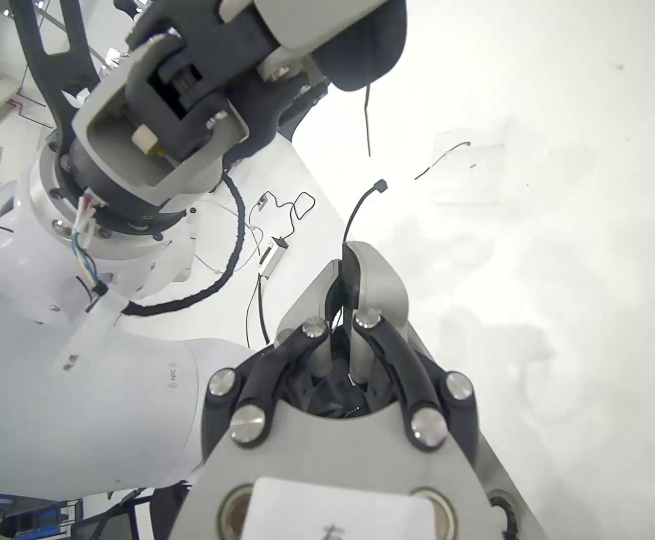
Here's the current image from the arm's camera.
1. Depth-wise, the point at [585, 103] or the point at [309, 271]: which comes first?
The point at [585, 103]
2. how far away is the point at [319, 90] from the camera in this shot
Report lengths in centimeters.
10.4 centimetres
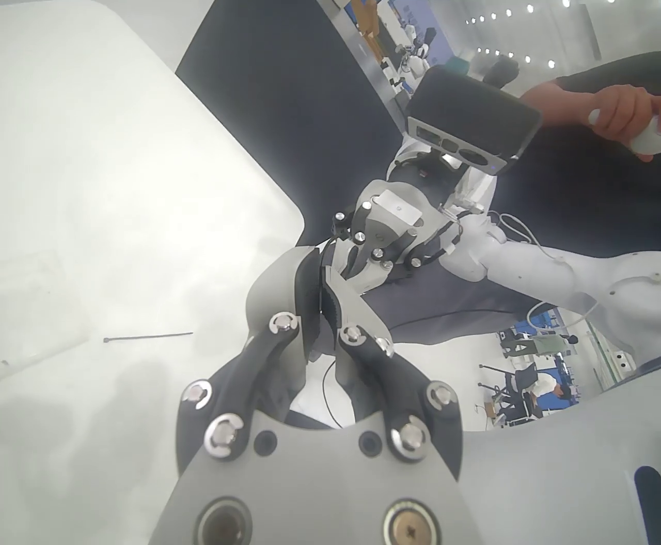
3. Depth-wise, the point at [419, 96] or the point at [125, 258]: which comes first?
The point at [419, 96]
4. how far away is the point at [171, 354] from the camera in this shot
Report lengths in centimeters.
30.9 centimetres
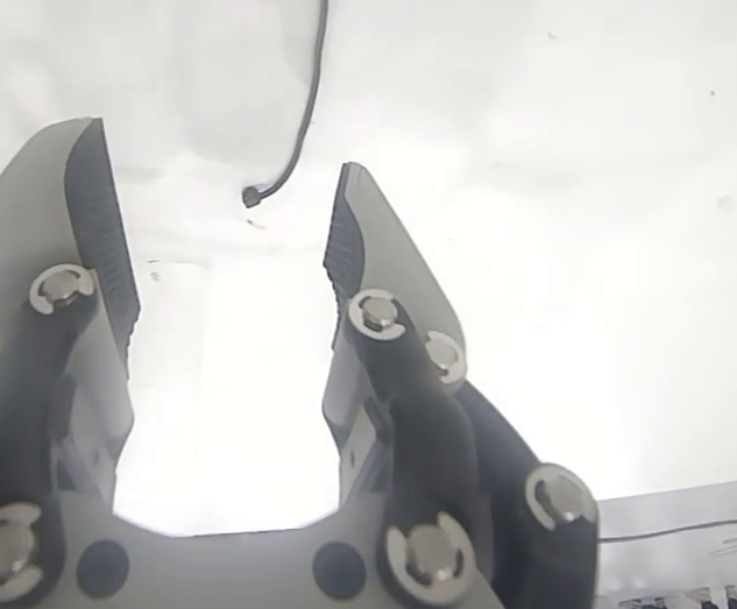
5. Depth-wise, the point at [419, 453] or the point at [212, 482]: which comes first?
The point at [419, 453]
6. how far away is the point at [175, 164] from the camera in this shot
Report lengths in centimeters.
14.6 centimetres
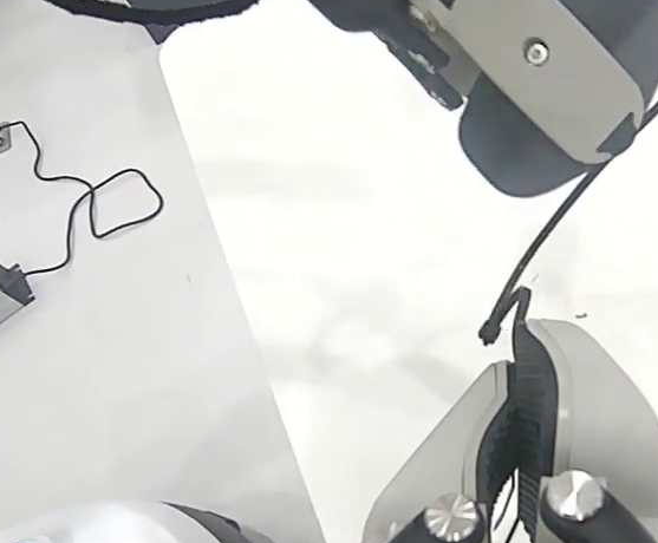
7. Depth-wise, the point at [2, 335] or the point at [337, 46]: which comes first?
The point at [337, 46]
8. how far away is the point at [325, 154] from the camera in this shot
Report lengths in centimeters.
50.1 centimetres
